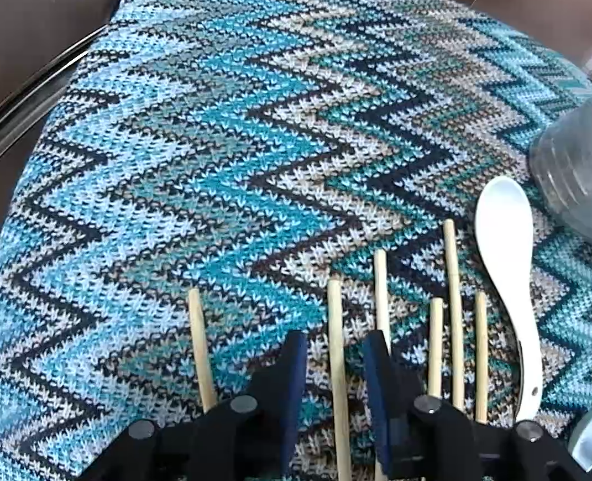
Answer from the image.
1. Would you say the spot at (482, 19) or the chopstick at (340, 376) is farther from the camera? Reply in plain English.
Measured from the camera, the farther of the spot at (482, 19) and the chopstick at (340, 376) is the spot at (482, 19).
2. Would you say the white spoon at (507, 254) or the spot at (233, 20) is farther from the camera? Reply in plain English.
Measured from the camera, the farther of the white spoon at (507, 254) and the spot at (233, 20) is the spot at (233, 20).
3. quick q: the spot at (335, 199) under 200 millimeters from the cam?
yep
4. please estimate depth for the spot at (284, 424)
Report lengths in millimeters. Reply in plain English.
From the lens, the spot at (284, 424) is about 75 millimeters away.
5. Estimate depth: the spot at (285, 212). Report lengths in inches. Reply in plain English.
In camera coordinates, the spot at (285, 212) has a depth of 5.9 inches.
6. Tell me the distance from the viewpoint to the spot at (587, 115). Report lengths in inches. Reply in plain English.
The estimated depth of the spot at (587, 115) from the camera is 5.0 inches.
